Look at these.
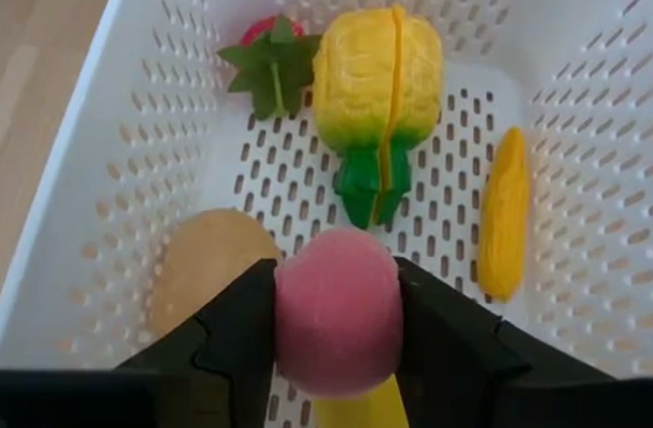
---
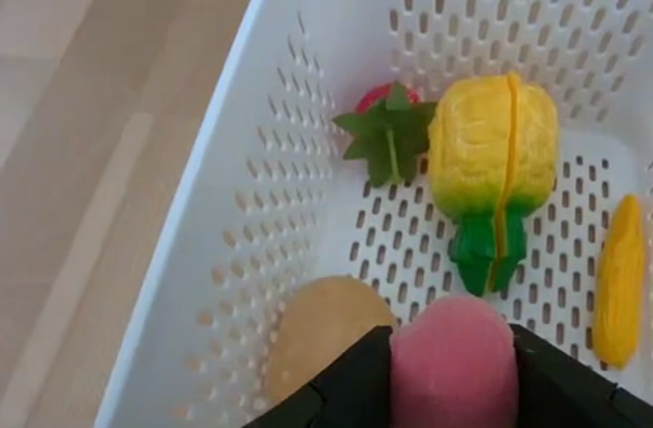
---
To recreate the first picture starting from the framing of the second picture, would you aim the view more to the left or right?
Right.
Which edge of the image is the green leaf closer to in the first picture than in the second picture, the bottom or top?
Top.
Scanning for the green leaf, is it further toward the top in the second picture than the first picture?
No.
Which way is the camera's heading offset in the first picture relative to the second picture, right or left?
Right.
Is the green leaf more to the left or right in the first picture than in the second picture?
Left.
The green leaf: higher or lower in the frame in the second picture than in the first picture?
Lower.
